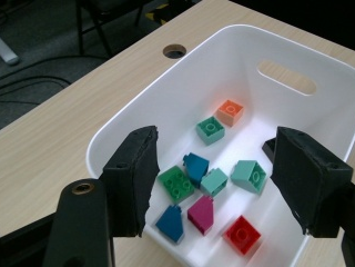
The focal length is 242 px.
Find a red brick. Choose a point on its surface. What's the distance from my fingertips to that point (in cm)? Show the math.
Where the fingertips would meet: pixel (216, 149), depth ≈ 11.4 cm
Red brick: pixel (244, 234), depth ≈ 28.2 cm
Forward = object depth − fingertip depth = 28.2 − 11.4 = 16.8 cm
Right of the fingertips ≈ 4.7 cm
Down from the fingertips ≈ 11.0 cm
Distance = √(forward² + right² + down²) = √(16.8² + 4.7² + 11.0²) = 20.6 cm
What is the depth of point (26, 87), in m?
1.324
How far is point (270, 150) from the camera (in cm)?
34.5
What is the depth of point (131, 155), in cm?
8.1
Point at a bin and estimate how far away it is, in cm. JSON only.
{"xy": [351, 84], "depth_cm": 26.6}
